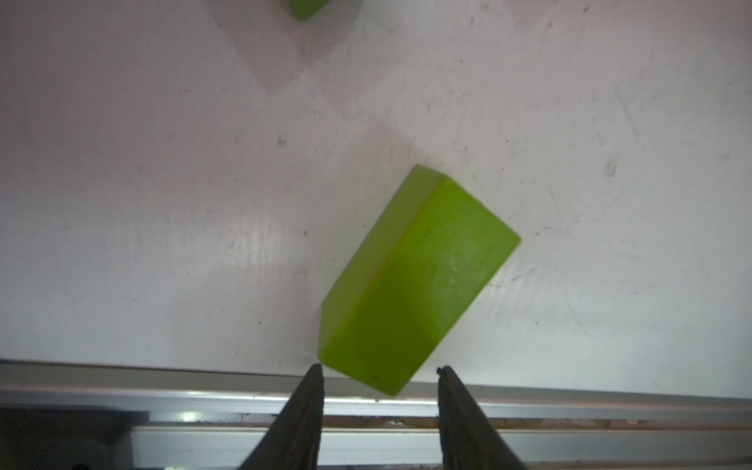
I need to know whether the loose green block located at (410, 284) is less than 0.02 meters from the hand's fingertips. No
